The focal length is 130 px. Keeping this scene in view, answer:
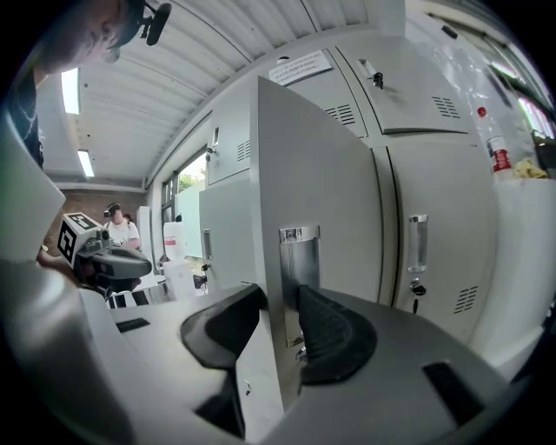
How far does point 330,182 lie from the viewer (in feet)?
0.392

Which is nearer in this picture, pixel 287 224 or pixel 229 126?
pixel 287 224

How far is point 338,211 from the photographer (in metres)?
0.123

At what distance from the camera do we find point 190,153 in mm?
1965

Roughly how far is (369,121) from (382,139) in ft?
0.178

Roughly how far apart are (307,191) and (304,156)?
0.103 feet

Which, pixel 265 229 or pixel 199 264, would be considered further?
pixel 199 264

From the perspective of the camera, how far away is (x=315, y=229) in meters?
0.109

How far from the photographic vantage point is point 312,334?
0.073 meters

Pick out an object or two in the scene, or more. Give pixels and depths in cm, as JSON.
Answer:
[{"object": "metal handle plate", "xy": [300, 262], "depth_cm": 10.2}, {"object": "door", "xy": [313, 174], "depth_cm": 11.0}]

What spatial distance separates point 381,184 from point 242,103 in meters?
0.558

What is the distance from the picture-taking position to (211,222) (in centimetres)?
42.3

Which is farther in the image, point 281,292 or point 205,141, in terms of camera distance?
point 205,141

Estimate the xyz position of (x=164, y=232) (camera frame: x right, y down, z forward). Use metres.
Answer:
(-1.425, 0.143, 1.318)

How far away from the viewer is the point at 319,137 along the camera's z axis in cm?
11.4

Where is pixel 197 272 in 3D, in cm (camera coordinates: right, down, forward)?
(-140.2, 88.1, 194.8)

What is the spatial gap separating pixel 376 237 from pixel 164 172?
3839mm

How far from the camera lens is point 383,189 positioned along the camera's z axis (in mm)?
215
